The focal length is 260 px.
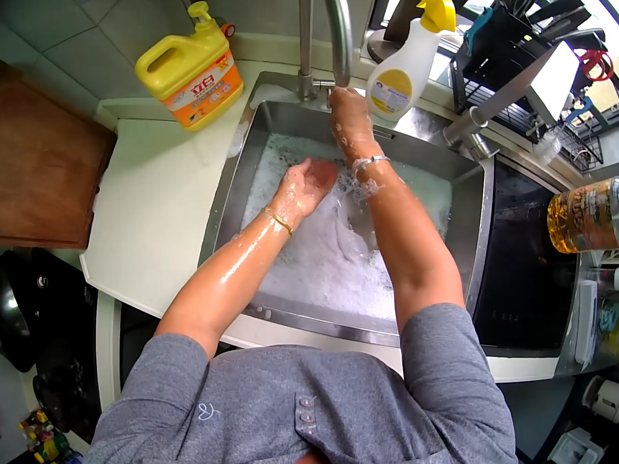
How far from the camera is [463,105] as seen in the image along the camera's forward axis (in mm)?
397

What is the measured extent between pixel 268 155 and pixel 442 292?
20.33 inches

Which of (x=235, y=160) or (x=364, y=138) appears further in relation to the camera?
(x=235, y=160)

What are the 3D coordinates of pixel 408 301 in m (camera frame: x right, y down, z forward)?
(0.113, 0.079, 0.277)

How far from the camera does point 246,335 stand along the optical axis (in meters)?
0.45

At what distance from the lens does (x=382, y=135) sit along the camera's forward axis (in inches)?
20.34

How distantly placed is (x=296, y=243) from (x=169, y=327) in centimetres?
38.8

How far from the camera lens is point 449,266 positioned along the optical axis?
10.61 inches

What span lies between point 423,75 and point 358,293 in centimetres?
47.6

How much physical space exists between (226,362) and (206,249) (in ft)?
0.85

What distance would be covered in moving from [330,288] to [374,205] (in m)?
0.31

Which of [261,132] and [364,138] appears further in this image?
[261,132]

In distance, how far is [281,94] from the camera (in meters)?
0.48

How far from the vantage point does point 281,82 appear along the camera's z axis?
487 millimetres

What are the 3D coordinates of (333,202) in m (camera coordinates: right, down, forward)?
(0.057, -0.070, 0.622)

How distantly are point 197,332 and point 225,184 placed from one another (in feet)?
0.94

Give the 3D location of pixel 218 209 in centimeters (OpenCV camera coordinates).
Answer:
(-16.8, -4.3, 46.2)

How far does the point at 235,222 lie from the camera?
59.8 cm

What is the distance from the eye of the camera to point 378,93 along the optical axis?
1.348ft

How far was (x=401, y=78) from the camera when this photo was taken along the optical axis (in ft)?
1.14

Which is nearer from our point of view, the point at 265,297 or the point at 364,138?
the point at 364,138

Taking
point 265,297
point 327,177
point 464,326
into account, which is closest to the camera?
point 464,326

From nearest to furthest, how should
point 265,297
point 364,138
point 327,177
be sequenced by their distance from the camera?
1. point 364,138
2. point 327,177
3. point 265,297
